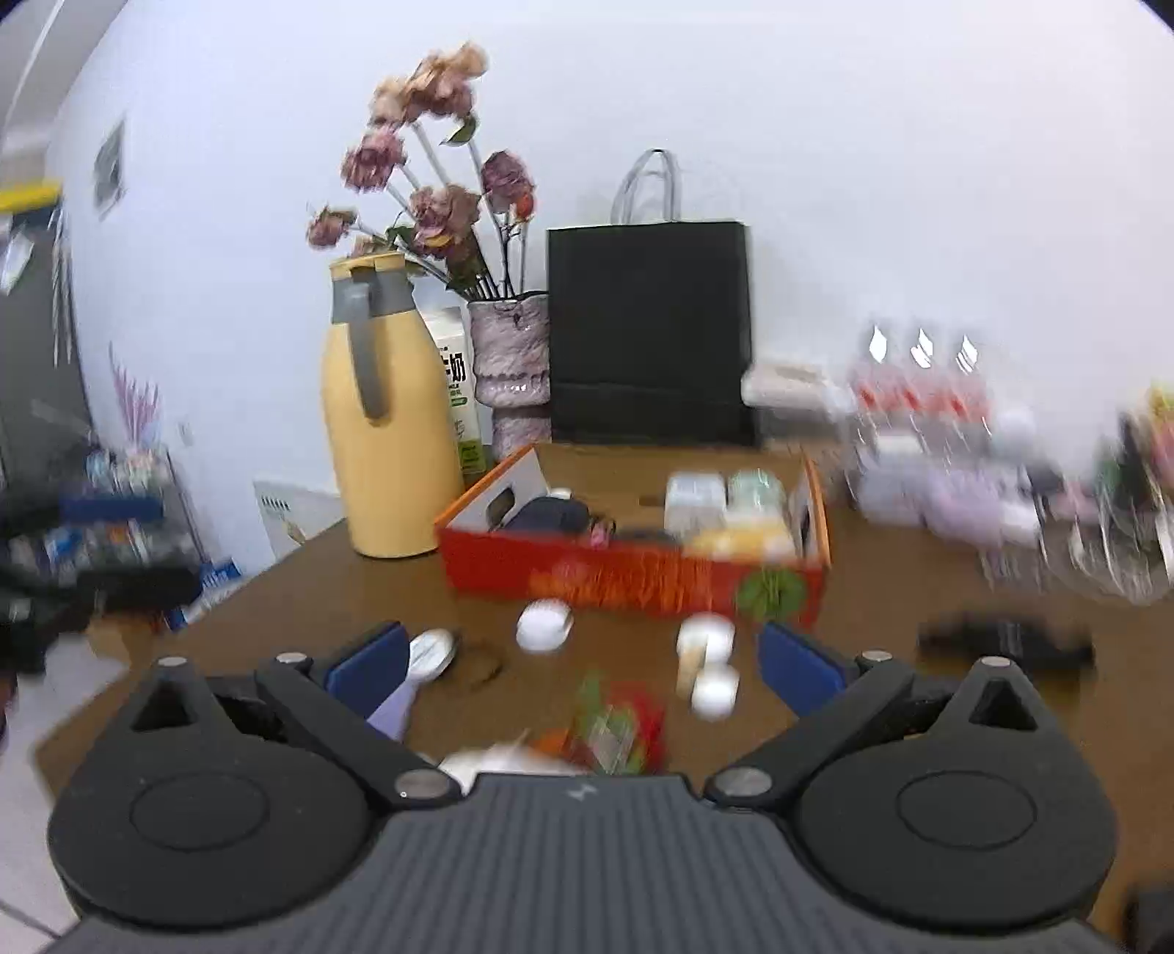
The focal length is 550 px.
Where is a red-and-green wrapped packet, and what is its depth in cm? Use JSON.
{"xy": [616, 720], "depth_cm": 28.0}
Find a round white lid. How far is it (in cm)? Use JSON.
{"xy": [543, 624], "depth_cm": 41.6}
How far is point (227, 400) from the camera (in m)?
1.200
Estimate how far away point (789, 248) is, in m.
0.611
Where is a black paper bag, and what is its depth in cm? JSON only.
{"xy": [649, 331], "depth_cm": 62.2}
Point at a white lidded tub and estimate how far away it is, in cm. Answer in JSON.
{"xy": [693, 496], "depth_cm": 55.2}
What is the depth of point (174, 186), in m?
1.010
